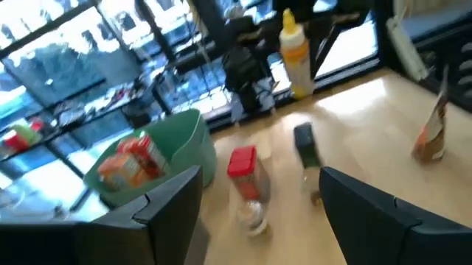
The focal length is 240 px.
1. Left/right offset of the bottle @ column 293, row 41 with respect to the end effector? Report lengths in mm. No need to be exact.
54 mm to the right
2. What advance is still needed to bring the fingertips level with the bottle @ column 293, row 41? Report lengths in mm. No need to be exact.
203 mm
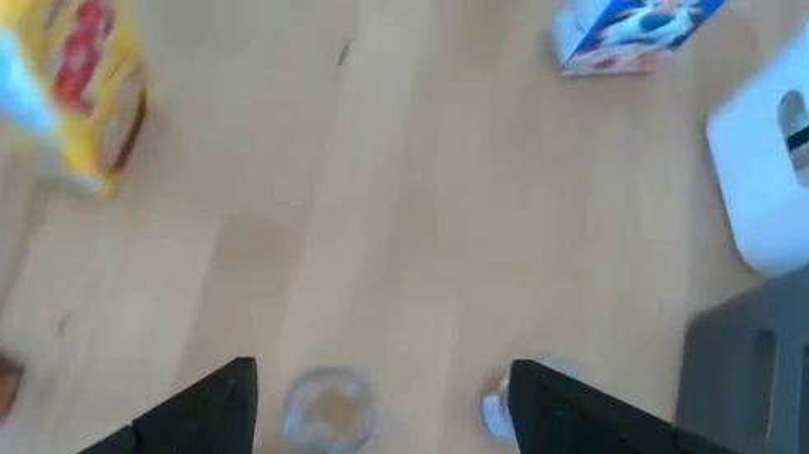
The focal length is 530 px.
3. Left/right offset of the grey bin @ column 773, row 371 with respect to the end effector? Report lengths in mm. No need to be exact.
186 mm to the right
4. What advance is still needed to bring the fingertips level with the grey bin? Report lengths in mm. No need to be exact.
115 mm
